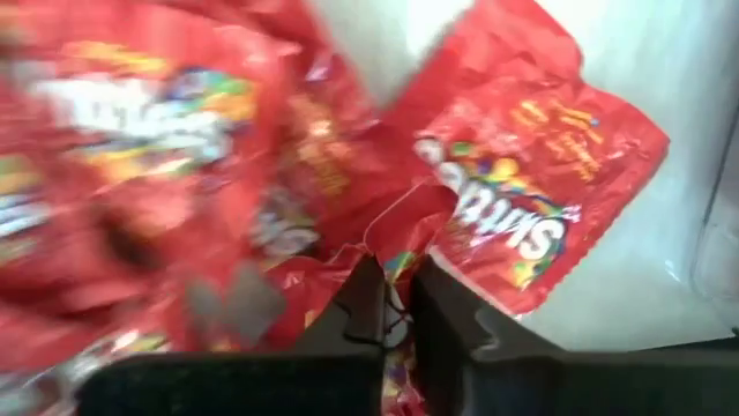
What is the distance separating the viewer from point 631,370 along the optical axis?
3.4 centimetres

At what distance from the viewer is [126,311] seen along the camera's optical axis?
11.1 cm

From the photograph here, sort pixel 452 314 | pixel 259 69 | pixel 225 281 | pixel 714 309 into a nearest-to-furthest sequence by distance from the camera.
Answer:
pixel 452 314 < pixel 259 69 < pixel 225 281 < pixel 714 309

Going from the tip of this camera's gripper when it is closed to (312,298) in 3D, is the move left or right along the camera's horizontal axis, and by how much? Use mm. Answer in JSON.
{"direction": "left", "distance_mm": 28}

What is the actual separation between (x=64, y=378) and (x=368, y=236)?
10.4cm

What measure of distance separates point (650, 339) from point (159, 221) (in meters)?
0.199

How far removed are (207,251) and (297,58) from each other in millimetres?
60

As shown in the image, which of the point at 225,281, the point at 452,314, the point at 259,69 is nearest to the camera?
the point at 452,314

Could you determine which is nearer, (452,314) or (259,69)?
(452,314)

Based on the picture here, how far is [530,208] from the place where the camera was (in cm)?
11.8

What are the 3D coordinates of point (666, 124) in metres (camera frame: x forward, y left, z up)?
(0.116, -0.094, 0.027)

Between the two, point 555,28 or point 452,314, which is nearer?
point 452,314

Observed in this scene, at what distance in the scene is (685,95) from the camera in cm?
11.2

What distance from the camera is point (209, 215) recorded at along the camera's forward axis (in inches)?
4.08

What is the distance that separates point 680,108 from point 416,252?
3.71 inches

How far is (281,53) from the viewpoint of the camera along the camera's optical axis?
92 millimetres

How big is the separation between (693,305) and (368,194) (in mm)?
150

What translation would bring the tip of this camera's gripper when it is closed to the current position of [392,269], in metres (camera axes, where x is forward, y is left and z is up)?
(-0.013, 0.004, 0.003)

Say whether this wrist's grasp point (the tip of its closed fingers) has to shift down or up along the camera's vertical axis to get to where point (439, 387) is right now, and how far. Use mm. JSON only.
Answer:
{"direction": "down", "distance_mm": 21}

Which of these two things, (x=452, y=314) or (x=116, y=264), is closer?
(x=452, y=314)

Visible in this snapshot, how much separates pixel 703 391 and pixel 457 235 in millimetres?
83

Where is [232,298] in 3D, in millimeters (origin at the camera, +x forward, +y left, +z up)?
(118, 43, -28)

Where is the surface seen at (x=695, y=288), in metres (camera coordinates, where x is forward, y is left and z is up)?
(0.150, -0.133, -0.032)

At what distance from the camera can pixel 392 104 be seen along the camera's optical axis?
10.9 cm

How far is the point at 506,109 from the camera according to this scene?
0.344 feet

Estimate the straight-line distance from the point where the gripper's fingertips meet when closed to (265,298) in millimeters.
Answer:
46

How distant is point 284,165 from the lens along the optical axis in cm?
10.4
